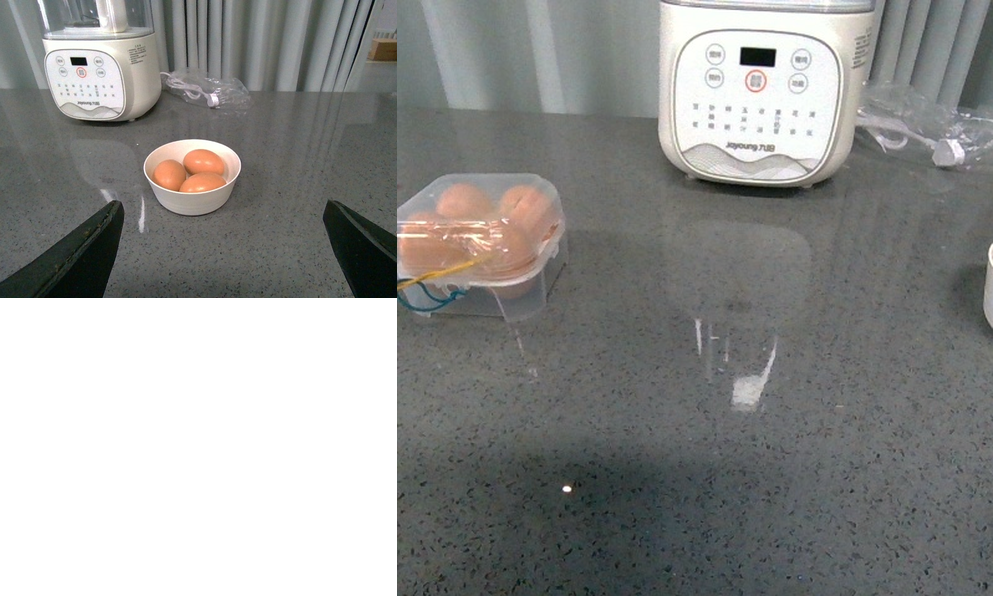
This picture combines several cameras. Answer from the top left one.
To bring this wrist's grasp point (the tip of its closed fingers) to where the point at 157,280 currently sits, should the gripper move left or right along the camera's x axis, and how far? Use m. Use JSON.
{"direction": "left", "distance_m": 0.046}

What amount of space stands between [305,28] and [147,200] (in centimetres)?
59.7

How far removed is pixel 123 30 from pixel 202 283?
43.1 cm

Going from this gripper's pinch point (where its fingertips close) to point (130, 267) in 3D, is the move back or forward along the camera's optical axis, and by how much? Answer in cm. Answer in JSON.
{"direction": "forward", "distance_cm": 13.3}

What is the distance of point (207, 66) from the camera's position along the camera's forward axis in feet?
2.31

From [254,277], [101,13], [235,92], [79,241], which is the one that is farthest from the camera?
[235,92]

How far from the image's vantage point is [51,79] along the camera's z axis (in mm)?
457

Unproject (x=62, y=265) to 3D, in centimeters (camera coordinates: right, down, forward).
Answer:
(-3.7, 3.0, 6.5)

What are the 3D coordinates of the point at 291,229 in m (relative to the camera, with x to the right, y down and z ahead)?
(0.102, 0.085, 0.271)

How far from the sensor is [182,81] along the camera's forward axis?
27.20 inches

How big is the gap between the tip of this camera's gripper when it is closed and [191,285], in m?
0.15

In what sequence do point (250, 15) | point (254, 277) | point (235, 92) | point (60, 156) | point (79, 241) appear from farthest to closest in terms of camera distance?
point (250, 15)
point (235, 92)
point (60, 156)
point (254, 277)
point (79, 241)

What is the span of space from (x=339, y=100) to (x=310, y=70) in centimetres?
12.0

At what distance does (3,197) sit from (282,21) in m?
0.70

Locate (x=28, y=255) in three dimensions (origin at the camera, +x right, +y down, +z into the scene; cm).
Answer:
(-17.1, 10.3, 24.5)

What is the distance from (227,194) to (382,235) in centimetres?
21.8

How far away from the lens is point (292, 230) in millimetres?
270

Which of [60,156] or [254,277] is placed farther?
[60,156]

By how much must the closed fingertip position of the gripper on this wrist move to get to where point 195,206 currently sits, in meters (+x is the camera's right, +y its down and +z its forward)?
(-0.012, 0.038, 0.173)

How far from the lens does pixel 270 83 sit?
0.74 meters

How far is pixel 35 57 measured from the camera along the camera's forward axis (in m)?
0.70

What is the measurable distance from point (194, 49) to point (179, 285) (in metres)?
0.60

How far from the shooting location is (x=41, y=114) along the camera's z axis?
0.58 meters

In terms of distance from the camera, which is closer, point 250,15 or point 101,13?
point 101,13

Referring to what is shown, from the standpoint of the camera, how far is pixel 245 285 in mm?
216

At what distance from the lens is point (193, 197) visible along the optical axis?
262 mm

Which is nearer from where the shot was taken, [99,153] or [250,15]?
[99,153]
